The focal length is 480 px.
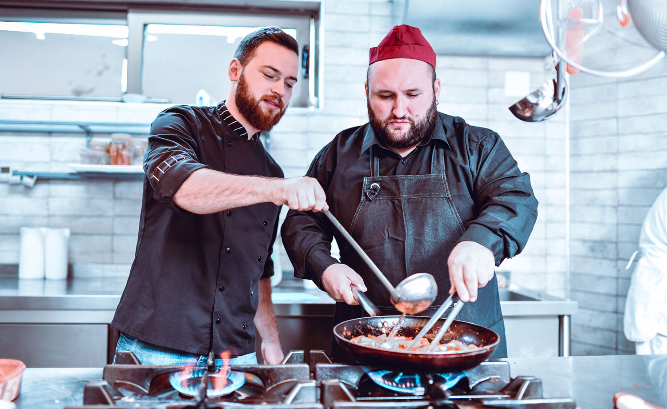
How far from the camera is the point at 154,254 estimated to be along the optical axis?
1.48 meters

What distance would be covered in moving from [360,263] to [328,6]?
2.07 metres

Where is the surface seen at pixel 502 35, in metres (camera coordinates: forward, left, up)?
(2.73, -0.96, 0.96)

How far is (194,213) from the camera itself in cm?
123

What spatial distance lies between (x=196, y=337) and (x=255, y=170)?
0.58 metres

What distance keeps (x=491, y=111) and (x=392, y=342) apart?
7.78 feet

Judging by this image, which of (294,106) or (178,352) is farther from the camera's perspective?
(294,106)

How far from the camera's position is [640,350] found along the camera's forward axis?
8.13ft

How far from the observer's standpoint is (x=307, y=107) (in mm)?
3078

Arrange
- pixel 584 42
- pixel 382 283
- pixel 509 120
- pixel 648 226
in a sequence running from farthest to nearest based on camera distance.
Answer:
pixel 509 120 > pixel 648 226 > pixel 382 283 > pixel 584 42

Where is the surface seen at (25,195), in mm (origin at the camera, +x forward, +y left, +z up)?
(2867, 1832, 54)

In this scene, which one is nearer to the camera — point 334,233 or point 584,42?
point 584,42

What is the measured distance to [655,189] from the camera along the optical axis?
2846 millimetres

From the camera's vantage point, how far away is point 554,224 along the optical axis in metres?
3.12

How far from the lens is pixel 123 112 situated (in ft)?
9.29

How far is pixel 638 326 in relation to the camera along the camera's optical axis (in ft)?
8.09

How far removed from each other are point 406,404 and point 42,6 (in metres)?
3.33

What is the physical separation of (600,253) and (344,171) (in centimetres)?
225

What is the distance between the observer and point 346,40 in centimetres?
300

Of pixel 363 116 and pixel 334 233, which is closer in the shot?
pixel 334 233

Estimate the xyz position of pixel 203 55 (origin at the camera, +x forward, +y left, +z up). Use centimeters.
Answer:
(305, 82, 94)

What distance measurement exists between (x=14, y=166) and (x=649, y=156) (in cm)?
378

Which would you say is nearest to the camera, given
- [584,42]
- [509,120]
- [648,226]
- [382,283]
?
[584,42]
